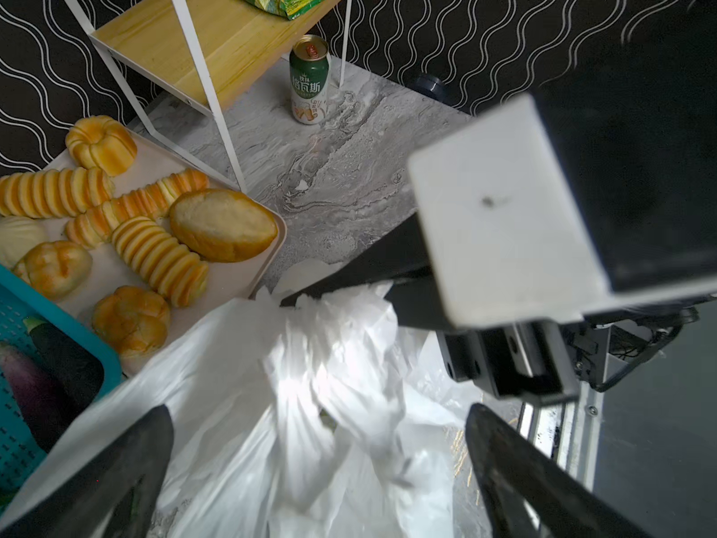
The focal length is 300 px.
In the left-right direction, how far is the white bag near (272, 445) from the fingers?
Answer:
left: 1.4 cm
